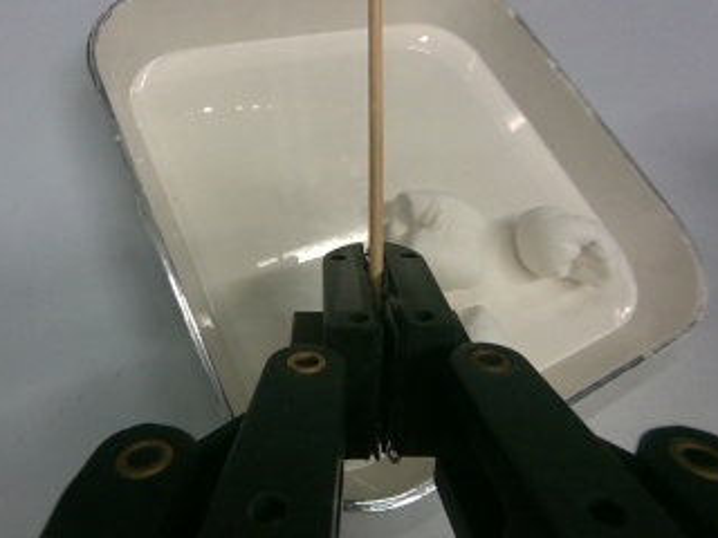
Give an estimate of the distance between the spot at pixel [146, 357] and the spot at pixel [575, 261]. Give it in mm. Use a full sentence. As the crow flies, the spot at pixel [146, 357] to the spot at pixel [575, 261] is 121 millimeters.
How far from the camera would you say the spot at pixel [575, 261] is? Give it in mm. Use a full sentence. In this image, the depth of the spot at pixel [575, 261] is roughly 147 millimeters.
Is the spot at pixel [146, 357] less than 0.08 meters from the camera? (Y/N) N
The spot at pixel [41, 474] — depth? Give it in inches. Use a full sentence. From where the picture was taken, the spot at pixel [41, 474] is about 3.7 inches away.
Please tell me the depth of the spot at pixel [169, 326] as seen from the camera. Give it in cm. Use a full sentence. In this image, the depth of the spot at pixel [169, 326] is roughly 11.5 centimeters.
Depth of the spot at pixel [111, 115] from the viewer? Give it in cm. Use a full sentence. The depth of the spot at pixel [111, 115] is 11.2 centimeters.
